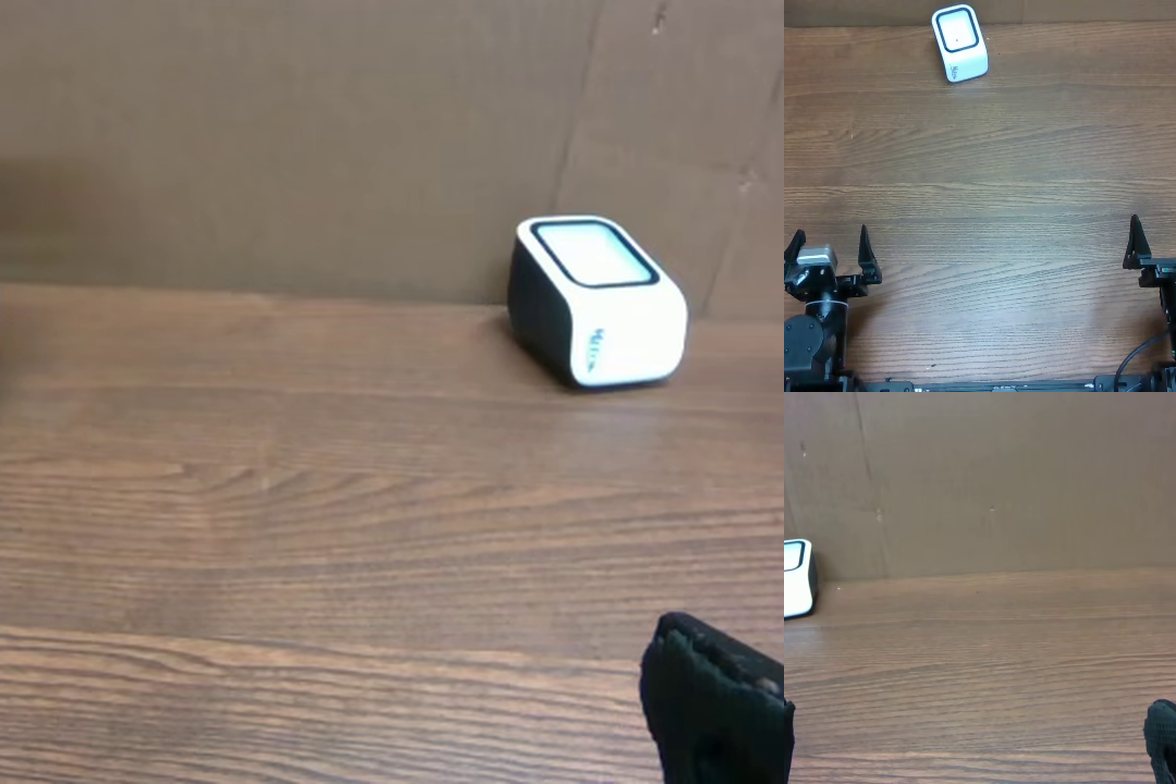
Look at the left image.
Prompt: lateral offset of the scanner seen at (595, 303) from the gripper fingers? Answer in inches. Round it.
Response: right by 8 in

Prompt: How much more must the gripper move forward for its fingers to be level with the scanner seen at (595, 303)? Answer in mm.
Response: 375 mm

